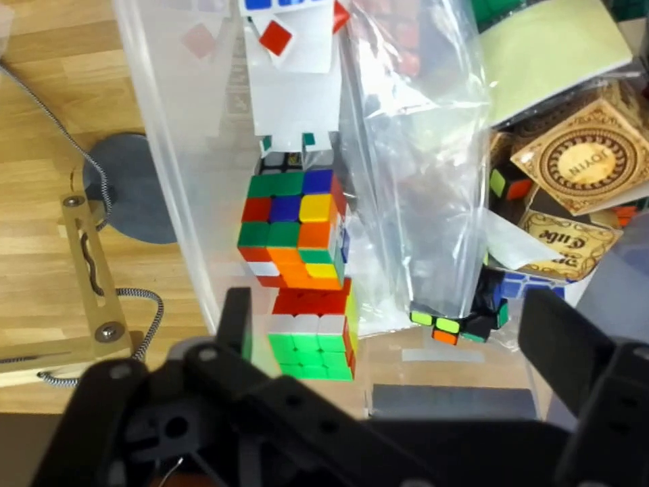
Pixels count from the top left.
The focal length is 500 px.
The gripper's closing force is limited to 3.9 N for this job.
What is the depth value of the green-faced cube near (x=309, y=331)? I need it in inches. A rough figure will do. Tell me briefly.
Approximately 14 in.
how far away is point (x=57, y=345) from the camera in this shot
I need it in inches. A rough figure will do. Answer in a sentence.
Its depth is about 15 in.
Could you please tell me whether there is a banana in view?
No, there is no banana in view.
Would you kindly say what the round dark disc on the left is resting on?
The round dark disc is resting on the wooden surface.
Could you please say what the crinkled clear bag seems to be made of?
Clear plastic
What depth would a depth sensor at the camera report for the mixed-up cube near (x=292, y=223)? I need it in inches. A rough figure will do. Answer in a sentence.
It's 11 in away.
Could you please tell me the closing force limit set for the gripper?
3.9 N
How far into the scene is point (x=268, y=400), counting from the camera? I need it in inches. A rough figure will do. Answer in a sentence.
It's roughly 4 in from the lens.
